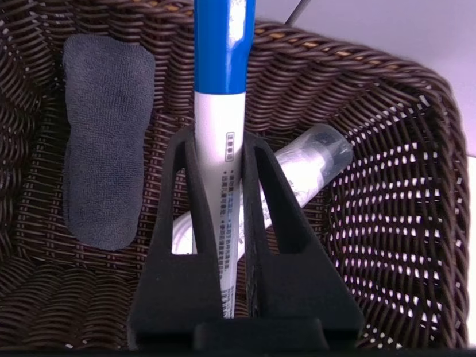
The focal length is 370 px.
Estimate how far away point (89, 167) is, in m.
0.218
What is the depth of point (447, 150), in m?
0.217
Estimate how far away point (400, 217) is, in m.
0.236
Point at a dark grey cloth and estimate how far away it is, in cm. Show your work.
Position in the image: (108, 65)
Opposite edges: (109, 38), (109, 249)
Apparent size = 249 − 38 = 211 px
Physical size ≈ 12.7 cm
Depth = focal length × physical size ÷ apparent size = 370 × 12.7 ÷ 211 = 22.3 cm
